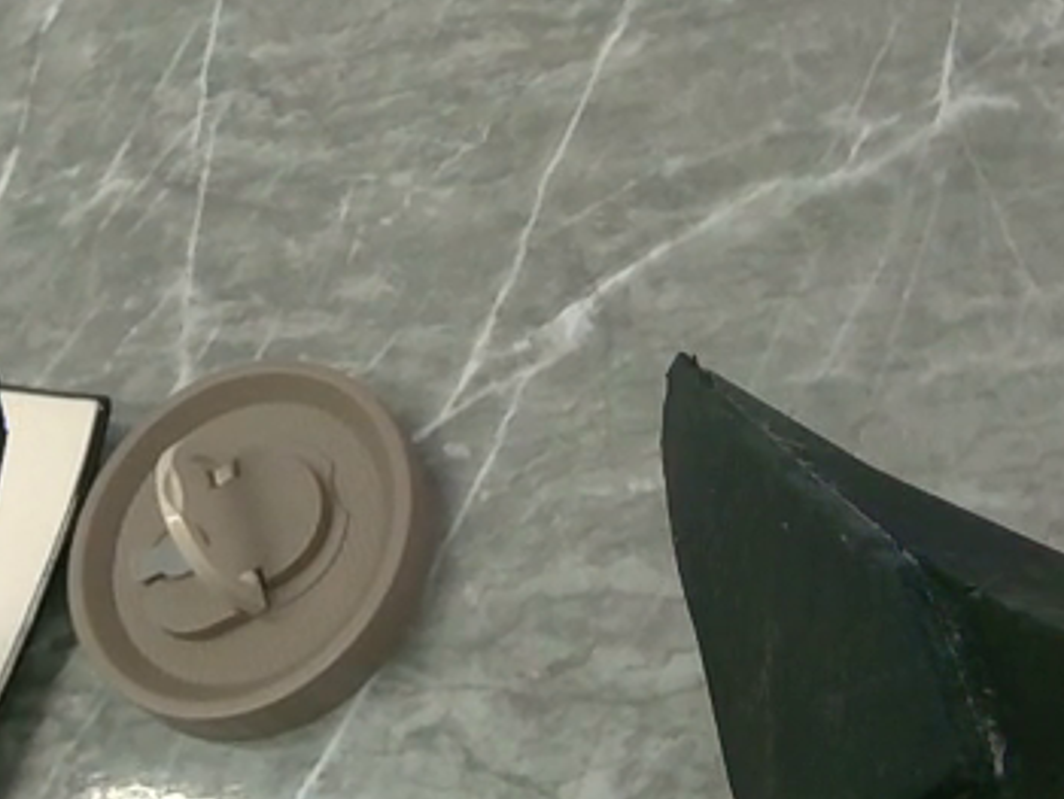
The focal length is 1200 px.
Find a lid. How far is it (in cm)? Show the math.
Pixel: (253, 542)
Edge pixels: (121, 685), (390, 416)
Apparent span = √((390 − 121)² + (685 − 416)²) = 380 px
Actual span ≈ 10.9 cm
Depth = focal length × actual span / apparent span = 1200 × 10.9 / 380 = 34.4 cm
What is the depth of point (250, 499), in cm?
36.6
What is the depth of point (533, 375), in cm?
37.2
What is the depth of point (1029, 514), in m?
0.294
